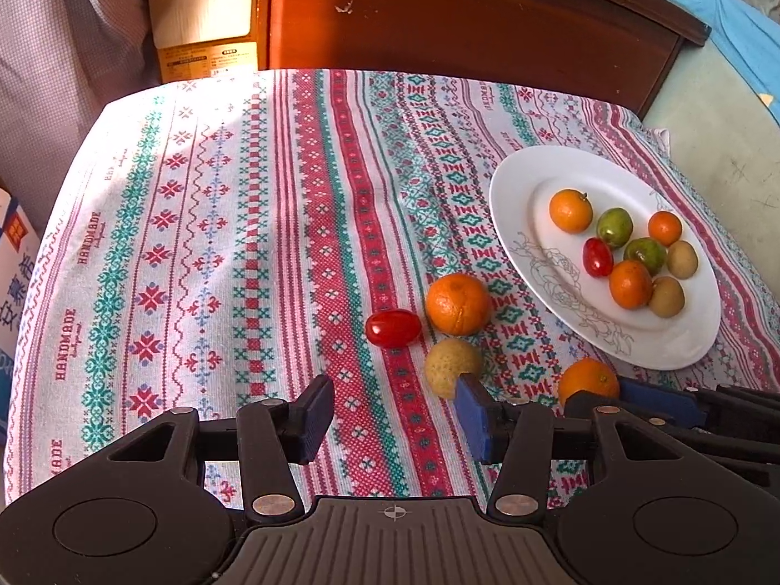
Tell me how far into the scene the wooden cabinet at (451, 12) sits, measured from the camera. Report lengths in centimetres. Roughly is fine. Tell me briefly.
The z-distance from the camera to the wooden cabinet at (451, 12) is 30 cm.
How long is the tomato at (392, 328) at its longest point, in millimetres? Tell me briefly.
The length of the tomato at (392, 328) is about 27 mm.
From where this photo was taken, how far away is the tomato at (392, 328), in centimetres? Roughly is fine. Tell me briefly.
The distance between the lens and the tomato at (392, 328) is 19 cm.
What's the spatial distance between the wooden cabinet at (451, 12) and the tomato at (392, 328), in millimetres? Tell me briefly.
The distance from the wooden cabinet at (451, 12) to the tomato at (392, 328) is 283 mm.
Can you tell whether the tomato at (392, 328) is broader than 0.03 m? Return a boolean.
false
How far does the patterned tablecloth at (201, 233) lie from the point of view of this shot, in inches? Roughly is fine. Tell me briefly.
Seen from the camera, the patterned tablecloth at (201, 233) lies at a depth of 9 in.
